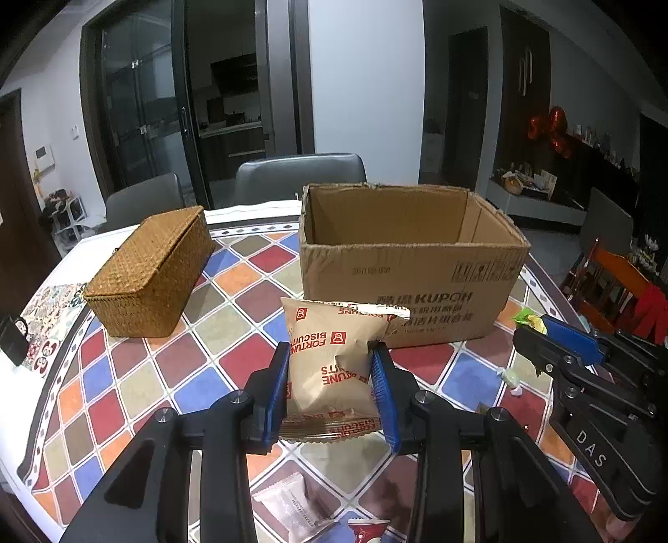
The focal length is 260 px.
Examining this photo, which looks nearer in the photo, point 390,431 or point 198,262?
point 390,431

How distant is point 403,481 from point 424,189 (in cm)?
33.9

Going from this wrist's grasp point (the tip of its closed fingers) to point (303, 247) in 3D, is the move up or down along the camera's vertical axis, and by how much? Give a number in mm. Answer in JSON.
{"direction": "up", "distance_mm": 63}

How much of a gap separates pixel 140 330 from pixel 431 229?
0.458m

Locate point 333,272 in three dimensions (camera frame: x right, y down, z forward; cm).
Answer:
(0.2, -1.0, 21.3)

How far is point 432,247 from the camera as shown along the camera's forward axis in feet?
0.647

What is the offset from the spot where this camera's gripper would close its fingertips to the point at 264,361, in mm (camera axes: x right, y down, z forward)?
(-80, 58, 162)

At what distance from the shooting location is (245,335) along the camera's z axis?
0.323m

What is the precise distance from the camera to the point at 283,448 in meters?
0.212

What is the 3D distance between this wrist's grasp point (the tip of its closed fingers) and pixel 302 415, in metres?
0.047

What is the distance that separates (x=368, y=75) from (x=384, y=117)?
25.4 centimetres

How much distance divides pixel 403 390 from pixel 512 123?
2.725m

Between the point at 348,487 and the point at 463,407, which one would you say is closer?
the point at 348,487

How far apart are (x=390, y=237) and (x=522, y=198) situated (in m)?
2.219

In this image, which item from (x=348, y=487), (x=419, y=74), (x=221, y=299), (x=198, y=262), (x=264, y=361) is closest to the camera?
(x=348, y=487)

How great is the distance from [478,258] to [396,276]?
8.0cm

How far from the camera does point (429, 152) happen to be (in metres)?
2.971

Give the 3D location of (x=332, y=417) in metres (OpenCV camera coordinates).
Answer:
(0.000, 0.051, 0.089)

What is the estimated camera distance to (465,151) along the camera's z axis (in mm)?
2448

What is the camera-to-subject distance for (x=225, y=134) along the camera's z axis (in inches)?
106.73

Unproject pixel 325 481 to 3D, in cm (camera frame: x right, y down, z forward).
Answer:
(-0.5, 18.2, 18.6)

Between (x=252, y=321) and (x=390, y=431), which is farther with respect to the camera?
(x=252, y=321)

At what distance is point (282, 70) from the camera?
1.030m

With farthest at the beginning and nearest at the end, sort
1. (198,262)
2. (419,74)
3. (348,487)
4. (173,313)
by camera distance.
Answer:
(419,74), (198,262), (173,313), (348,487)

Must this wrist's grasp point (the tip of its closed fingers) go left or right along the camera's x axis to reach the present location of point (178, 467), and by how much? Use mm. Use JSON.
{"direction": "left", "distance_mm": 43}

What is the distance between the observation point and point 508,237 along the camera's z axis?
0.238 meters

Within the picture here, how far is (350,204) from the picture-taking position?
1.056 ft
